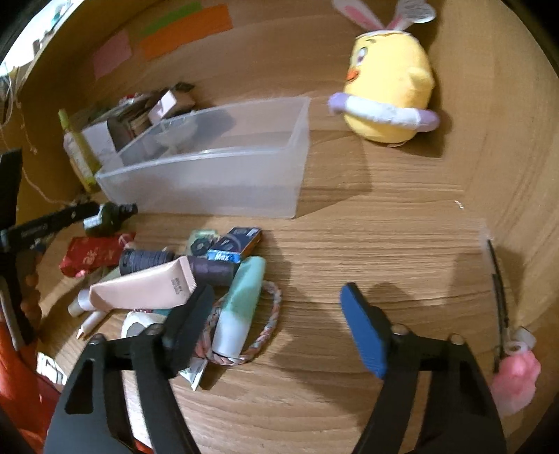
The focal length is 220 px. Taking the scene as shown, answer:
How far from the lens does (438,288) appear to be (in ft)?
0.410

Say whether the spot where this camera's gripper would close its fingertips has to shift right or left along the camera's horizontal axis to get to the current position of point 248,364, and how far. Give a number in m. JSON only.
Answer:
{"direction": "left", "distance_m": 0.018}

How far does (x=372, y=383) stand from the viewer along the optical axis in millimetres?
95

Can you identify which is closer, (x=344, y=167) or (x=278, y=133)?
(x=344, y=167)

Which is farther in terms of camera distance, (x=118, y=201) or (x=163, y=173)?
(x=118, y=201)

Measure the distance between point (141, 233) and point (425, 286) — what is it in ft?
0.960

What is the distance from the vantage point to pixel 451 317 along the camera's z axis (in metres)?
0.107

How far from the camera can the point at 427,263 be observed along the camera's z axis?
0.464 feet

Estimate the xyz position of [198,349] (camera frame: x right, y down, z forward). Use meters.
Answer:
(-0.048, 0.073, 0.114)

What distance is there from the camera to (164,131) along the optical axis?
311 mm

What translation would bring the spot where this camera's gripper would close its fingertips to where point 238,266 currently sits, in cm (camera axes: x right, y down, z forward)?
(-2.8, -1.1, 2.6)

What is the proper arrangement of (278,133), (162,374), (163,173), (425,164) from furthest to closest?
(278,133) → (425,164) → (163,173) → (162,374)

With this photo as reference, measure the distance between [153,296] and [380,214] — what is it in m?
0.201

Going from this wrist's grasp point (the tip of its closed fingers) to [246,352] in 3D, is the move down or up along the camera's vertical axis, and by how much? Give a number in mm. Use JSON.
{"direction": "down", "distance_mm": 38}

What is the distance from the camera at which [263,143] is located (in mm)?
306

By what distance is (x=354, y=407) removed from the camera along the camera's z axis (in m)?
0.088

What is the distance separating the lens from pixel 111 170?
22.4cm

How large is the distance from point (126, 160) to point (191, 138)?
118mm

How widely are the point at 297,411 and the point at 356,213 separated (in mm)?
168

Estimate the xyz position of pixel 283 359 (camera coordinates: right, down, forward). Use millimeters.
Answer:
(5, 79, 118)

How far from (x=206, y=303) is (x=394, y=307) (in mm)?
120

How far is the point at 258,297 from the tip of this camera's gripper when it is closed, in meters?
0.016

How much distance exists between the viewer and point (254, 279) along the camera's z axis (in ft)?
0.460

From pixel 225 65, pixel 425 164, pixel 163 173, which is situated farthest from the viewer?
pixel 225 65

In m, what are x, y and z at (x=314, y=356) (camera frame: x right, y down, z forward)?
(0.024, 0.076, 0.116)

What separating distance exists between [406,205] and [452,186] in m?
0.089
